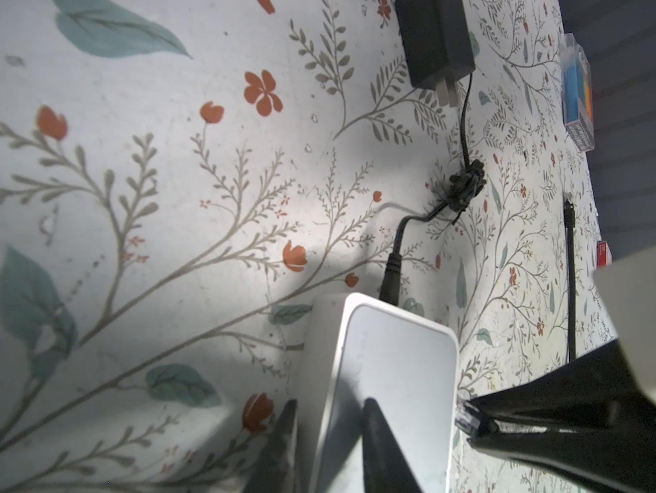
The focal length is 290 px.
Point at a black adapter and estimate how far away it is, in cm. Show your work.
Pixel: (433, 24)
Endpoints: (406, 56), (470, 43)
Span in pixels = √((470 - 406)² + (56 - 43)²) = 65 px
Actual span ≈ 3.9 cm
Distance from the camera = focal length × actual span / span in pixels = 290 × 3.9 / 65 = 17.4 cm
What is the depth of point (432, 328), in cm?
12.2
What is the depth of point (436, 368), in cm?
12.1
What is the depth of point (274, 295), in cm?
10.7
